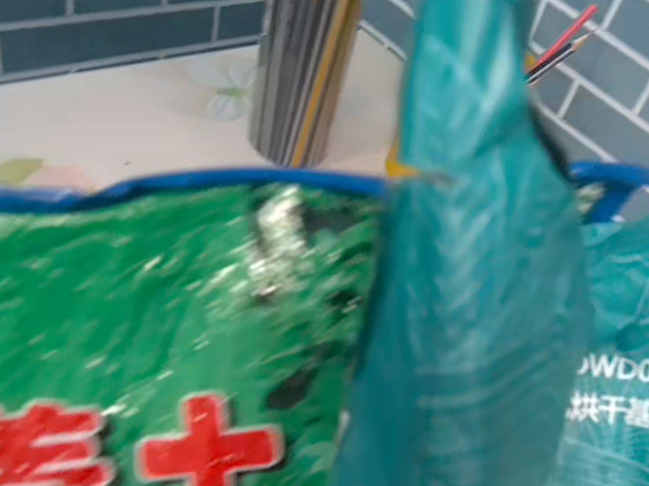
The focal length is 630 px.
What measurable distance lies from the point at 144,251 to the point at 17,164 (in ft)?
1.30

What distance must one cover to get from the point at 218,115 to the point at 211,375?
18.88 inches

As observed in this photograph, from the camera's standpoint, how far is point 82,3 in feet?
1.92

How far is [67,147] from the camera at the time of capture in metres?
0.50

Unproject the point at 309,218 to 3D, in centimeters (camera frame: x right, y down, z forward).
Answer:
(-0.2, -0.3, 11.7)

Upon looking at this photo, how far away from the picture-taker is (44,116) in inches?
20.21

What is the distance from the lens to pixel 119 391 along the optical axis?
0.12 metres

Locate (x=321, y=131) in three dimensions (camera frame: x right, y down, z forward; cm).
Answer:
(0.2, -8.2, 54.2)

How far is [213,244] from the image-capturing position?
4.57 inches

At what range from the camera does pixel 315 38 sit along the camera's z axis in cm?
48.2

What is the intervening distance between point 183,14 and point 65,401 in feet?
1.91

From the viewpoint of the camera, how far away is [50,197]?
11.2 centimetres

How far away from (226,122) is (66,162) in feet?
0.46

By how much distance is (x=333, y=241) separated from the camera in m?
0.12

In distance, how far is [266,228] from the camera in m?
0.12

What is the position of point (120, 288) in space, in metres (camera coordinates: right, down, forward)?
(-0.034, 0.008, 0.115)
